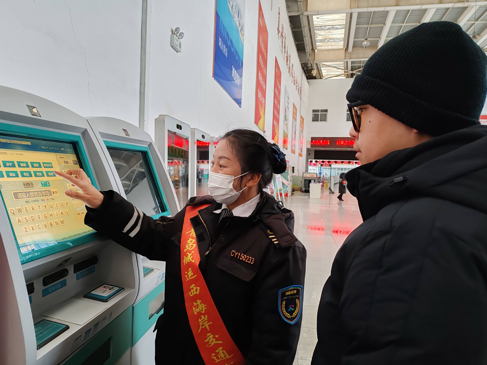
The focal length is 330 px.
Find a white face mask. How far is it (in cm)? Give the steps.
Position in the image: (223, 187)
Edges: (208, 175), (236, 198)
Size in the image = √((236 − 208)² + (198 − 175)²) = 36 px
Real size ≈ 12.8 cm
Distance = focal length × real size / size in the image = 330 × 12.8 / 36 = 117.3 cm
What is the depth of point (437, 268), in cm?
55.9
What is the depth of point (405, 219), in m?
0.595
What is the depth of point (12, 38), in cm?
111.8
